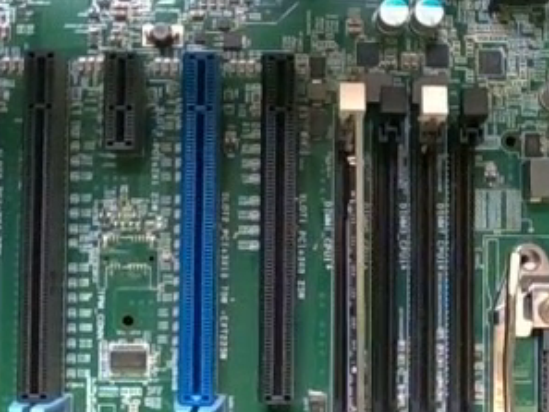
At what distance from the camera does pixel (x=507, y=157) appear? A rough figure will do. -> Maybe 20 centimeters.
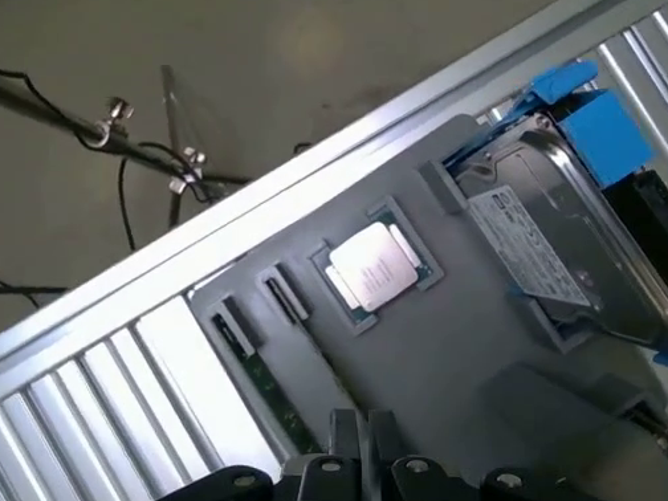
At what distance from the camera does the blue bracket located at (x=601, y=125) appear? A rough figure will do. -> Maybe 16 centimeters.
